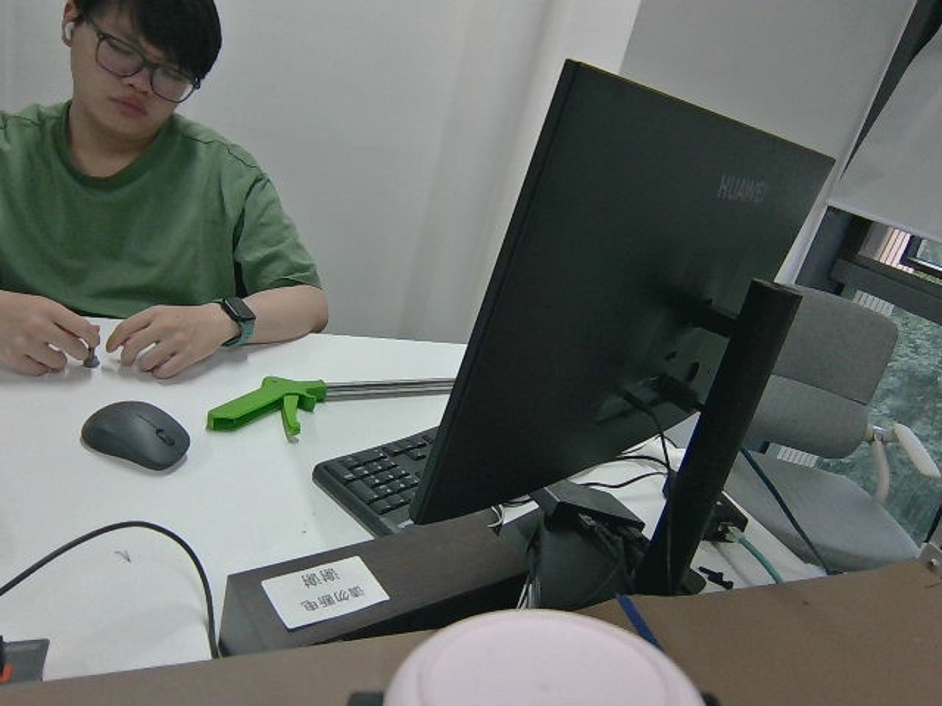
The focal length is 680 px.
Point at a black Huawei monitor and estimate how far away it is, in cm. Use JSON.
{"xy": [658, 202], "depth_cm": 47.0}
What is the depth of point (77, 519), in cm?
58.3
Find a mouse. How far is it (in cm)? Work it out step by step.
Position in the image: (133, 430)
Edge pixels: (90, 416), (187, 448)
Span in pixels = sqrt((187 - 90)**2 + (448 - 416)**2) = 102 px
Real span ~ 9.8 cm
Depth = focal length * real span / span in pixels = 680 * 9.8 / 102 = 65.3 cm
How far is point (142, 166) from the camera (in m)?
1.001
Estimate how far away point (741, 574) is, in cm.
75.5
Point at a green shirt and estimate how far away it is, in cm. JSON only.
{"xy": [187, 227], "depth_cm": 102.6}
